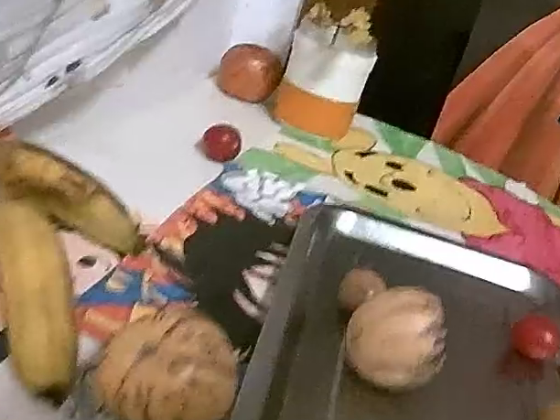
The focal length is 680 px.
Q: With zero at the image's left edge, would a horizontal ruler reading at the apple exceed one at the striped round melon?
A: no
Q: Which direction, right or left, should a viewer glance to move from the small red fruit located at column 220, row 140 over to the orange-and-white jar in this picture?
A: right
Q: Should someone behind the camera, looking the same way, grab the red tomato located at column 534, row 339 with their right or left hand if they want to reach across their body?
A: left
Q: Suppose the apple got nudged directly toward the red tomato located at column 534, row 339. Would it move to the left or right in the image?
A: right
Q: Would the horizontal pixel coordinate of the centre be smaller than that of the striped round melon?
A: yes
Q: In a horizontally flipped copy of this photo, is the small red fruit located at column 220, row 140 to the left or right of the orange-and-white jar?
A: right
